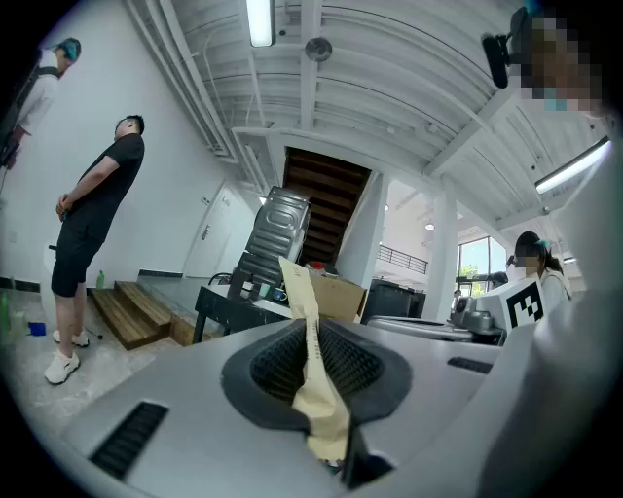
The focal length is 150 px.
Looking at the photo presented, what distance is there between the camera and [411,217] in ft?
9.645

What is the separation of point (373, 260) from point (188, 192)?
279.2 cm

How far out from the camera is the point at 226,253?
345.9cm

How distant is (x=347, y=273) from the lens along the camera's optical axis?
2.058 metres

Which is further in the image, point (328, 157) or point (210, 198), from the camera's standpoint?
point (210, 198)

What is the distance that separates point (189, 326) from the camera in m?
1.042

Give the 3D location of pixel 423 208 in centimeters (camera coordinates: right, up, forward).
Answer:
(245.2, 87.8, 267.9)

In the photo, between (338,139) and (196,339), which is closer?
(196,339)

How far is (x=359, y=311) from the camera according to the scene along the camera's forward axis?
46.69 inches

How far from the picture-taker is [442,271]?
1.268 meters

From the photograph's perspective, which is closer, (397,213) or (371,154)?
(371,154)

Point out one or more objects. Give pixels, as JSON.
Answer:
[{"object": "packet", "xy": [310, 331]}]

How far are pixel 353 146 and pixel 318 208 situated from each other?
1.191 metres

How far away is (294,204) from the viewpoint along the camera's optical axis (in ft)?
5.211

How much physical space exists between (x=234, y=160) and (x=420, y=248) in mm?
4441

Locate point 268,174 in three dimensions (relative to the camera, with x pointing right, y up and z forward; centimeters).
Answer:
(-87.6, 151.6, 273.7)

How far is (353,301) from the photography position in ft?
3.874

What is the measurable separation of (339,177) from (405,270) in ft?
9.120
